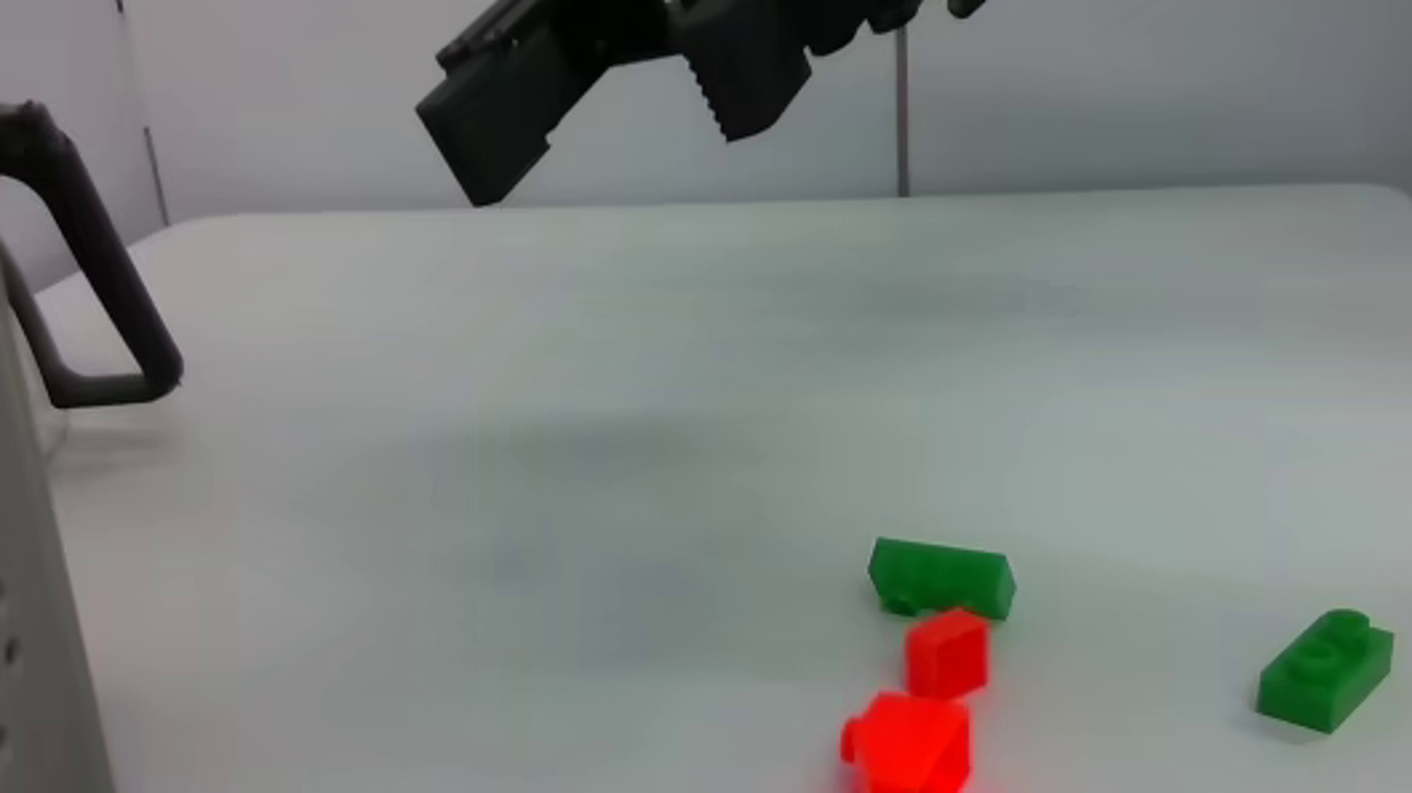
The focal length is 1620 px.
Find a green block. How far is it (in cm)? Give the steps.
Location: (1333, 666)
Edges: (1280, 719), (1371, 629)
Apparent size = sqrt((1371 - 1280)^2 + (719 - 629)^2) = 128 px
True size: about 2.8 cm
Distance from the camera = focal length * true size / apparent size = 1620 * 2.8 / 128 = 35.4 cm
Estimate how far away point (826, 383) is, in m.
0.540
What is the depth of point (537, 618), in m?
0.396
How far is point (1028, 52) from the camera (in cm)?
75.9
